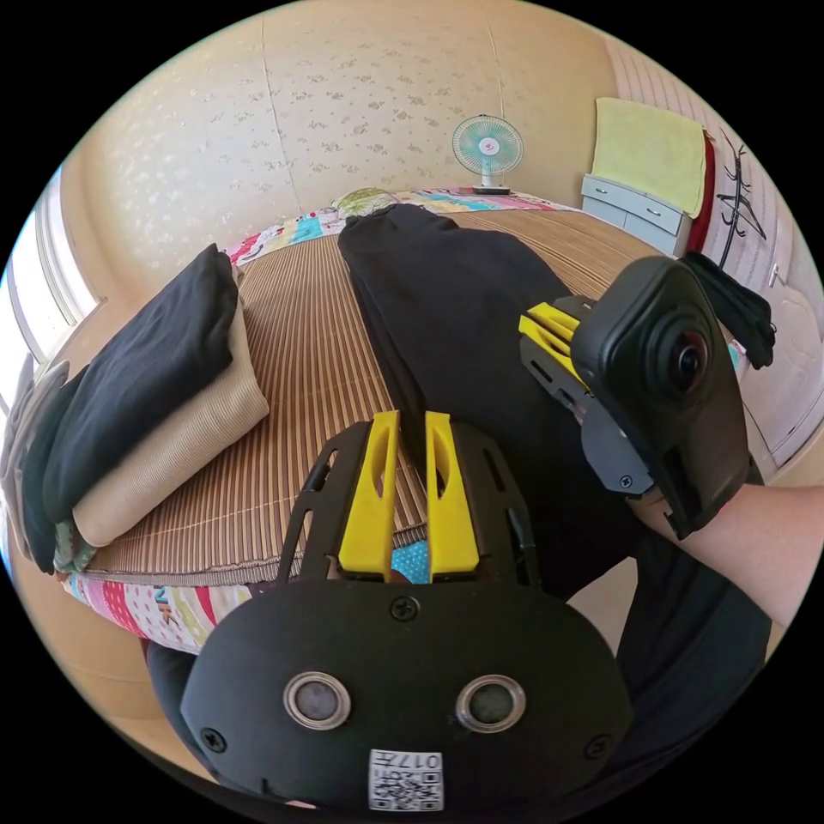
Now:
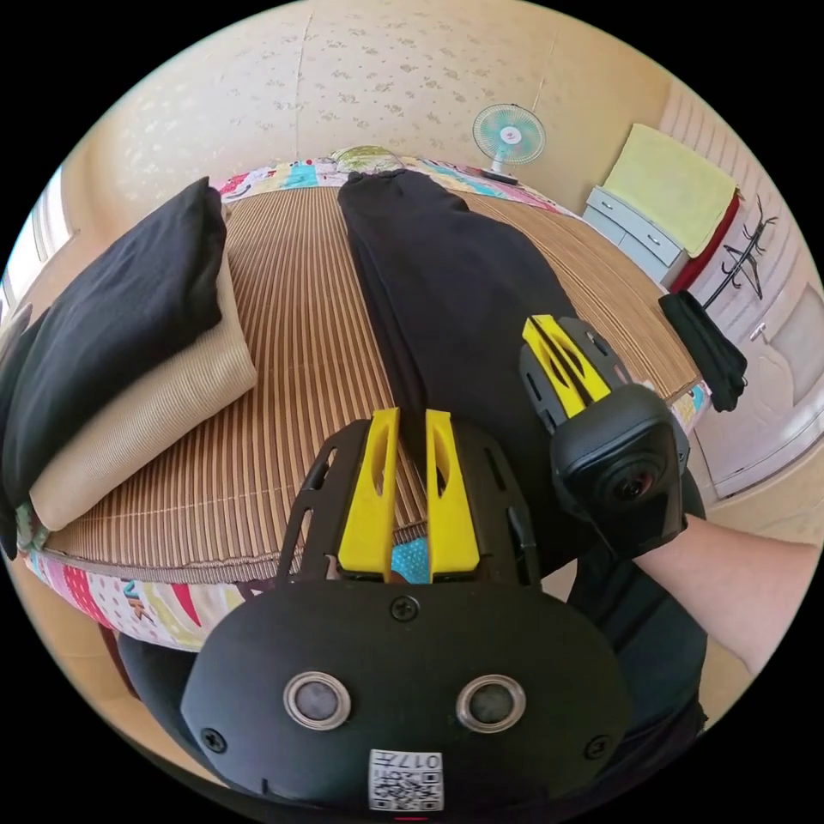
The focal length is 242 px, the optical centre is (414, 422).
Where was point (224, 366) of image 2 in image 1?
[238, 397]
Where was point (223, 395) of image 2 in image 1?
[240, 422]
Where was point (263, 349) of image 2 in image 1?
[278, 385]
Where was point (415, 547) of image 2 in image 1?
[415, 551]
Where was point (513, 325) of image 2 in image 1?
[510, 323]
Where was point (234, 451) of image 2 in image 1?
[253, 470]
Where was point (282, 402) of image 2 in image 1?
[294, 425]
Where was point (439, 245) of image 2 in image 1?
[429, 265]
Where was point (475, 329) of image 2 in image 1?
[466, 332]
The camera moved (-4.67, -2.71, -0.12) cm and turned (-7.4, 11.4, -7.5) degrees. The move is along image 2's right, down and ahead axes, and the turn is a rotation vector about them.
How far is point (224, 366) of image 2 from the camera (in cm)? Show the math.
Same point in image 1: (238, 397)
Lens distortion: too large to triangulate
Depth by eye ≈ 15.5 cm
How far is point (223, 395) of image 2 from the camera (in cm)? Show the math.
Same point in image 1: (240, 422)
Lens distortion: too large to triangulate
Depth by eye ≈ 16.5 cm
